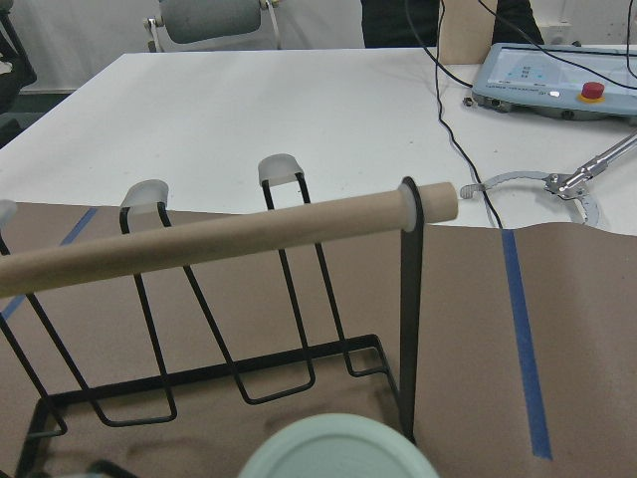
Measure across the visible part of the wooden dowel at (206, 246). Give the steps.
Real size ≈ 1.4 cm
Opposite edges: (203, 221), (209, 261)
Apparent size = √((209 − 203)² + (261 − 221)²) = 40 px
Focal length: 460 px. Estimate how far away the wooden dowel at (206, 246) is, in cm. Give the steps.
Distance = focal length × real size / apparent size = 460 × 1.4 / 40 = 16.1 cm
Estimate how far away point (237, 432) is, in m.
0.283
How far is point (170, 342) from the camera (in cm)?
34.2
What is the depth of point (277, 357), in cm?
31.3
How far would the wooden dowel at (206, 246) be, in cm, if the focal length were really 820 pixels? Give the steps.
Distance = focal length × real size / apparent size = 820 × 1.4 / 40 = 28.7 cm
